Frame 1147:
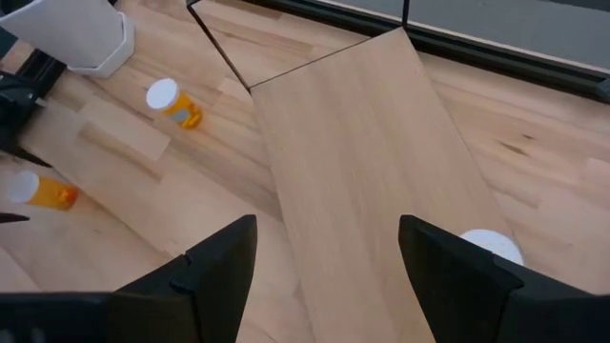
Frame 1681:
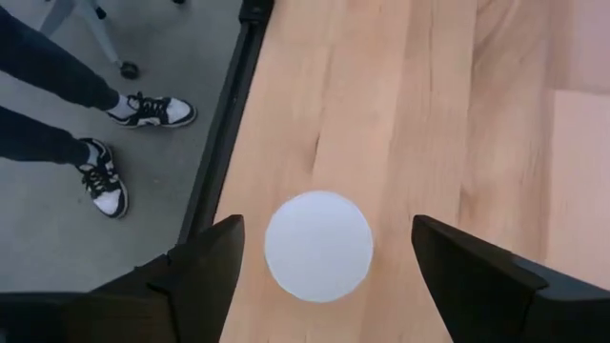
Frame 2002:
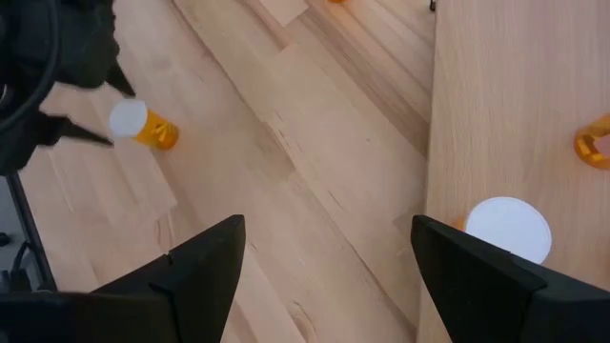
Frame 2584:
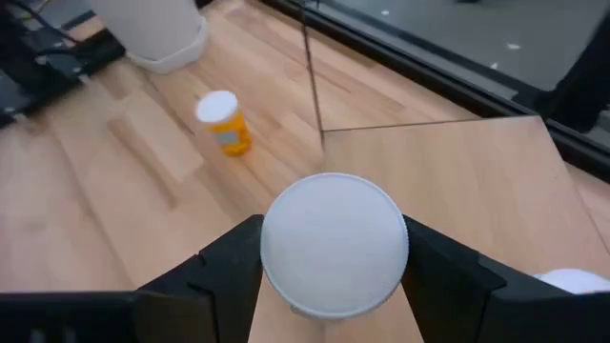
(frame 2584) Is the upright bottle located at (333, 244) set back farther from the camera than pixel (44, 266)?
nope
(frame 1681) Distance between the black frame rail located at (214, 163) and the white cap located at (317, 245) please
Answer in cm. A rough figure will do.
It comes to 11 centimetres.
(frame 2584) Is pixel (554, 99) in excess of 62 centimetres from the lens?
nope
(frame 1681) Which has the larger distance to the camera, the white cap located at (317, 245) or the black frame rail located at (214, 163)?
The farther one is the black frame rail.
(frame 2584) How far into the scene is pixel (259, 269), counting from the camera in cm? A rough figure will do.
That's 9 centimetres.
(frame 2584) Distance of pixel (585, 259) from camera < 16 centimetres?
nope
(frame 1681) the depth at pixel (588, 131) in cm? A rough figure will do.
19 centimetres or so.
